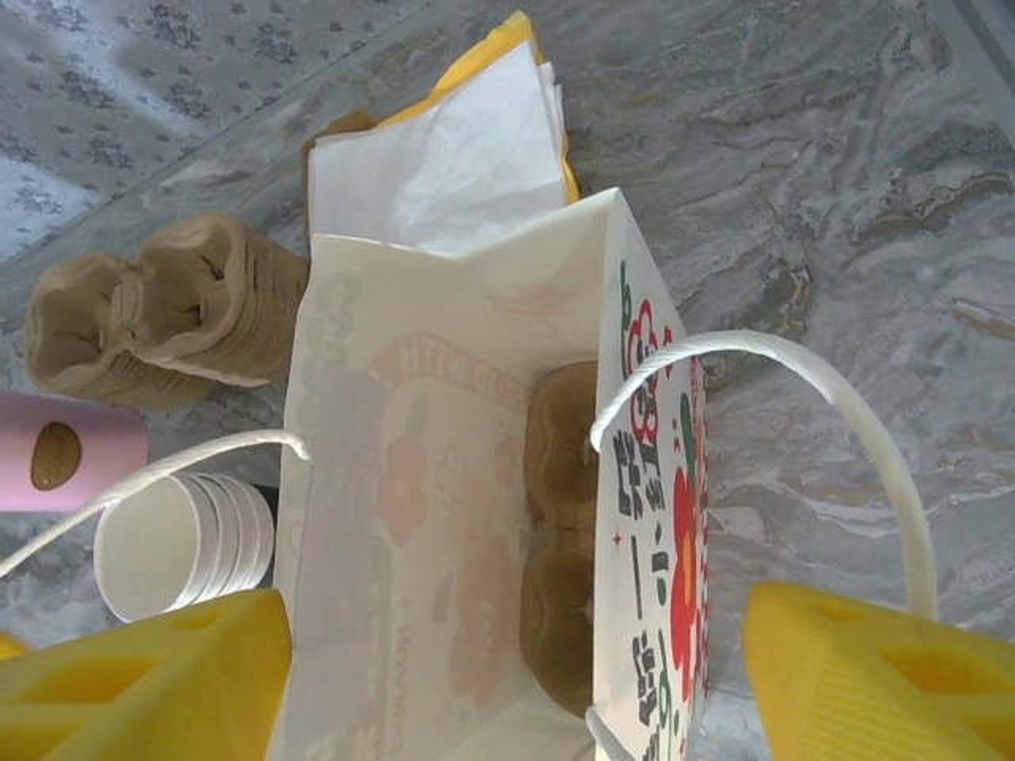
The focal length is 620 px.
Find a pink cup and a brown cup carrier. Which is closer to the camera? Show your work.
Pink cup: at (65, 451), depth: about 52.8 cm
Brown cup carrier: at (562, 460), depth: about 39.4 cm
Comparison: 39.4 < 52.8
Closer to the camera: brown cup carrier
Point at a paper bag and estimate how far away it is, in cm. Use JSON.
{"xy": [409, 523], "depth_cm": 26.2}
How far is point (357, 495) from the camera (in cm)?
22.9
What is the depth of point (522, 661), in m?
0.38
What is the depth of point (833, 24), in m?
0.43
